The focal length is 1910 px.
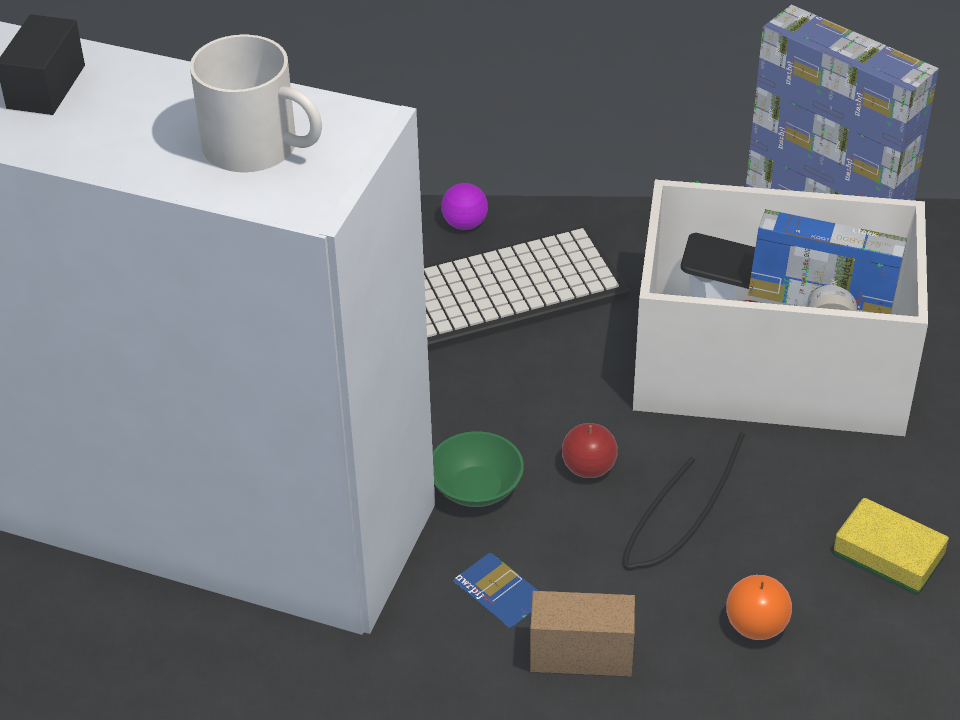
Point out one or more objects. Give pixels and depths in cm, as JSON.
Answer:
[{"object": "sponge", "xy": [890, 545], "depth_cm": 194.8}]

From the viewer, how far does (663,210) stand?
85.61 inches

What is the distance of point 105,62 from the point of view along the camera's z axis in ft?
5.674

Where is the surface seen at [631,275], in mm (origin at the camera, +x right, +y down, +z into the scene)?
(182, -102, 2296)

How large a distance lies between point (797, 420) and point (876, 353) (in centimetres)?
13.3

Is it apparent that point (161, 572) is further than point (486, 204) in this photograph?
No

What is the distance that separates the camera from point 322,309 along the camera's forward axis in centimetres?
160.9

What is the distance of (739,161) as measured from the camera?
3424 mm

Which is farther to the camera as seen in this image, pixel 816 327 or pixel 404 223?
pixel 816 327

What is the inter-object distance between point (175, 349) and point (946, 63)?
230.4 cm

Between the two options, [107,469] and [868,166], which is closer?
[107,469]

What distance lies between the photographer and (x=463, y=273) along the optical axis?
7.474 ft

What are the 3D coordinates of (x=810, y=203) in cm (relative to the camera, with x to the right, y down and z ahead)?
(37.0, -17.5, 213.6)

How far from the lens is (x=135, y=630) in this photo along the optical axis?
192.5 centimetres

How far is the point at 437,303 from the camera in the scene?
2.241 metres

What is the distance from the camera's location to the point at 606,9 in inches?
148.53

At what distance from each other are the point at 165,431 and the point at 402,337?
0.241 metres

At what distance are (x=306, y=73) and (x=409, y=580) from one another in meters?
1.856
